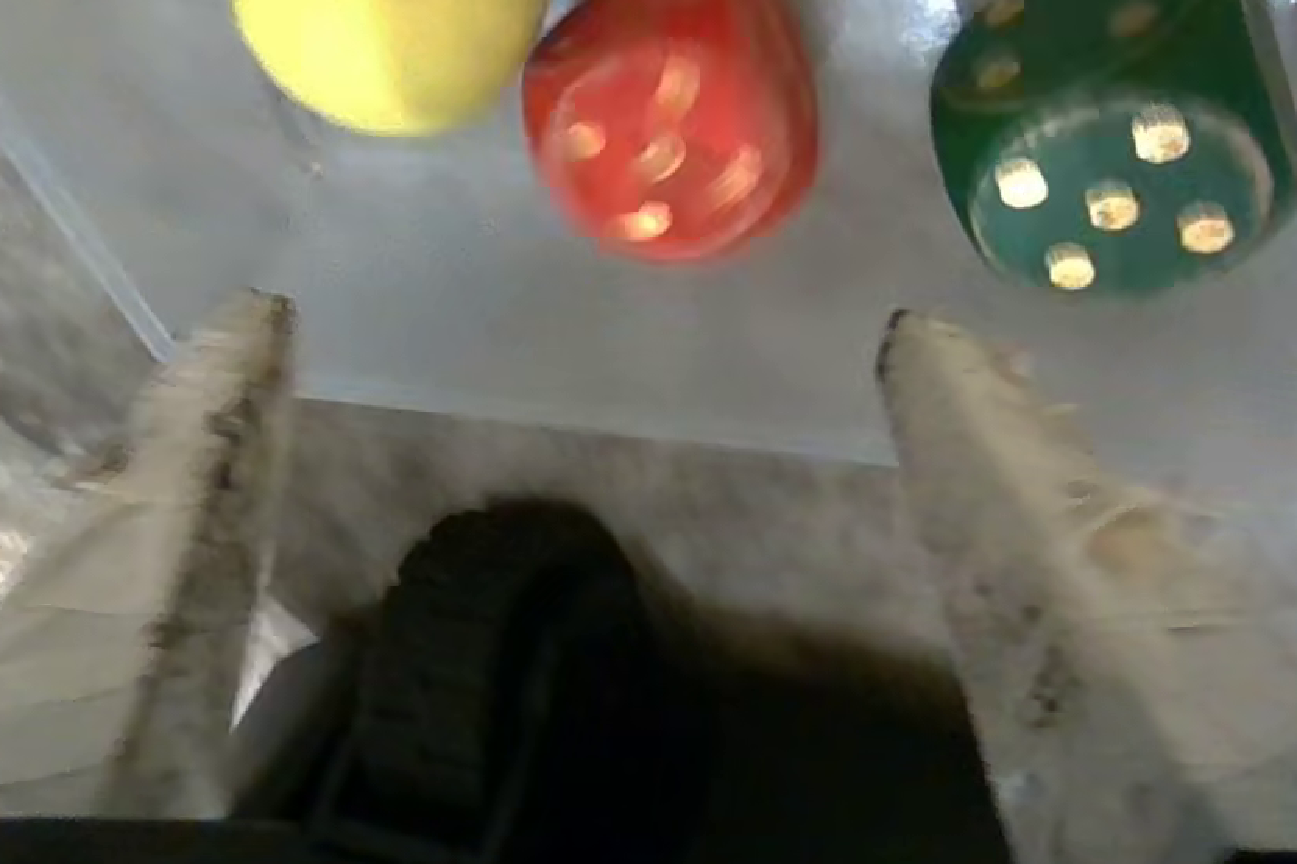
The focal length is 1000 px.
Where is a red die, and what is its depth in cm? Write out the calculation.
Location: (667, 103)
Edge pixels: (530, 153), (809, 67)
Span in pixels = sqrt((809 - 530)**2 + (153 - 67)**2) = 292 px
True span ~ 5.5 cm
Depth = focal length * true span / span in pixels = 1000 * 5.5 / 292 = 18.8 cm
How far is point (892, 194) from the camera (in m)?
0.24
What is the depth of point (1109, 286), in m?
0.19
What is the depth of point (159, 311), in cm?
39.6
